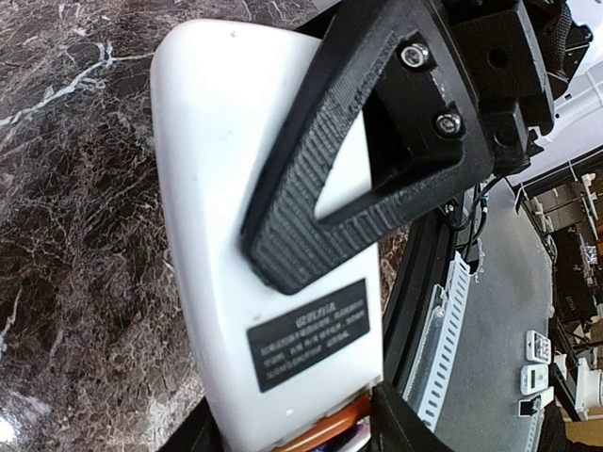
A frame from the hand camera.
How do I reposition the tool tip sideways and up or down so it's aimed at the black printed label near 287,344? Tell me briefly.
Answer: The offset is 4 mm to the left and 35 mm up.
